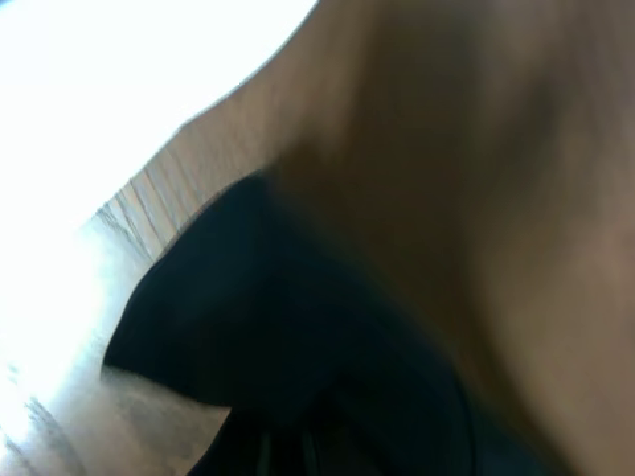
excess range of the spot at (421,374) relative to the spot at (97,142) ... 0.05 meters.
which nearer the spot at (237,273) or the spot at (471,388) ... The spot at (237,273).
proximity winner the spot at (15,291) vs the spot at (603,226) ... The spot at (15,291).
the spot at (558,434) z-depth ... 0.24 meters.
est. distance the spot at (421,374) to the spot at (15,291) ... 0.18 meters.
